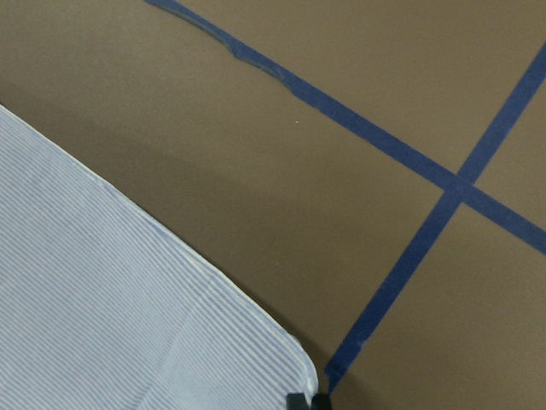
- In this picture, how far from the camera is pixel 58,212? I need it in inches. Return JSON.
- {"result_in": 9.1}
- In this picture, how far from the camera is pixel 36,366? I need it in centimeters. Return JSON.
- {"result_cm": 22.1}
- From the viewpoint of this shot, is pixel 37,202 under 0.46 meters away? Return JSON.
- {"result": true}
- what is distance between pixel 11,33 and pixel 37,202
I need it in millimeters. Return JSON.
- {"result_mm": 111}
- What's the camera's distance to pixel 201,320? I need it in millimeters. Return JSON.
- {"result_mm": 207}
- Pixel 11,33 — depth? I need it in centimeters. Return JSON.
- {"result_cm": 24.8}
